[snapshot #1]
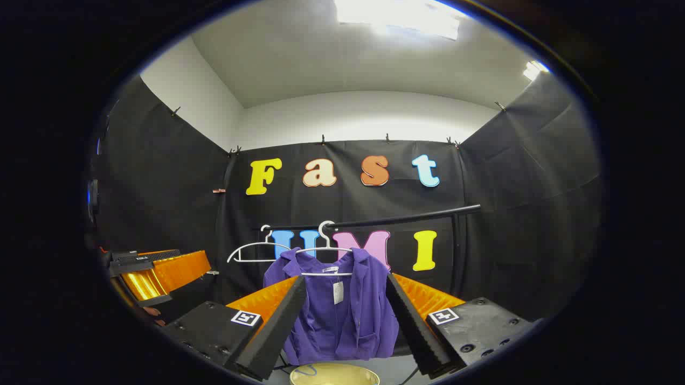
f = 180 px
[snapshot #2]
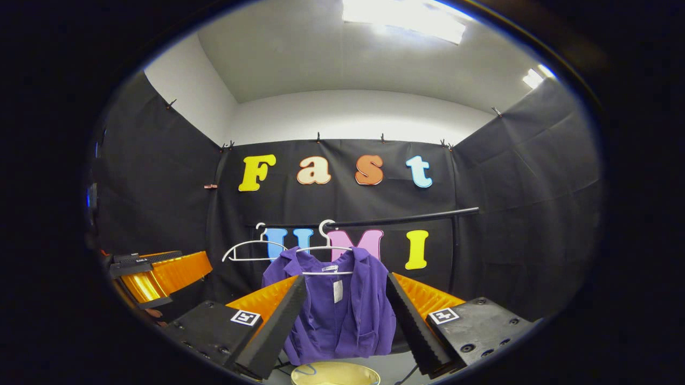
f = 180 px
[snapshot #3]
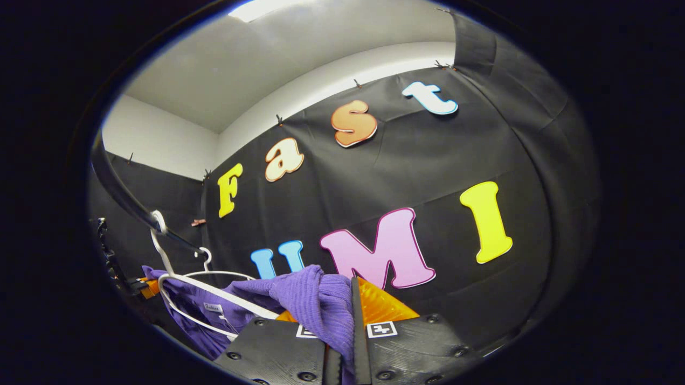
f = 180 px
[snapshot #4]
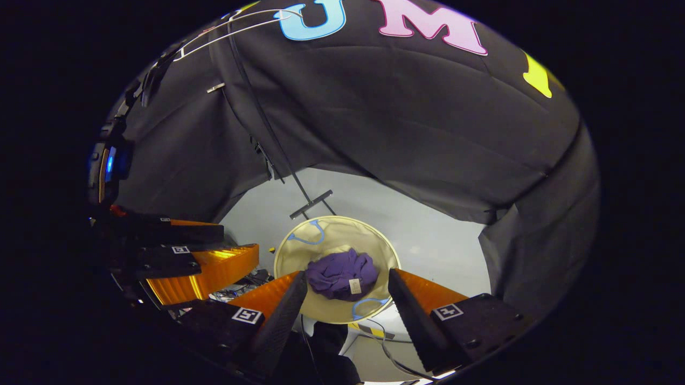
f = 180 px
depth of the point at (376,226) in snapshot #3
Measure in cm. 52.7 centimetres, roughly.
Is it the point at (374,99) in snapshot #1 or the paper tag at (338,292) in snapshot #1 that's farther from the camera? That's the point at (374,99) in snapshot #1.
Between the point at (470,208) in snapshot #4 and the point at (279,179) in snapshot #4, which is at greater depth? Looks like the point at (279,179) in snapshot #4.
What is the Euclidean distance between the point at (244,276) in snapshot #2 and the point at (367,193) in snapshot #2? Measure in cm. approx 105.5 centimetres
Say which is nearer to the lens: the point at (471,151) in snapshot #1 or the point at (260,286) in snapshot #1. Closer: the point at (260,286) in snapshot #1
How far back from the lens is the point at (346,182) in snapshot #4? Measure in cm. It's 112.2 centimetres away.
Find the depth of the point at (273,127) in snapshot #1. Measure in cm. It's roughly 179.9 centimetres from the lens.
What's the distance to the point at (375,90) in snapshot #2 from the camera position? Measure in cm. 202.9 centimetres.
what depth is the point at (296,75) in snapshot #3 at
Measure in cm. It's roughly 158.7 centimetres from the lens.
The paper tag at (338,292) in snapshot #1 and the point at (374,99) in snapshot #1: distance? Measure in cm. Close to 230.9 centimetres.
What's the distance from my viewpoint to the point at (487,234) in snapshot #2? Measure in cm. Looks like 78.0 centimetres.
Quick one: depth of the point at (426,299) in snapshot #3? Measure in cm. Maybe 39.0 centimetres.
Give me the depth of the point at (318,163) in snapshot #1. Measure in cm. 120.7 centimetres or so.
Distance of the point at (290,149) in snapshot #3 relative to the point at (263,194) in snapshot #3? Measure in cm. Approximately 28.1 centimetres.
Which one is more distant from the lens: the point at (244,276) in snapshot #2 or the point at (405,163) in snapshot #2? Probably the point at (405,163) in snapshot #2.
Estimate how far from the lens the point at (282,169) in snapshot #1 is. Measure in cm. Close to 119.4 centimetres.
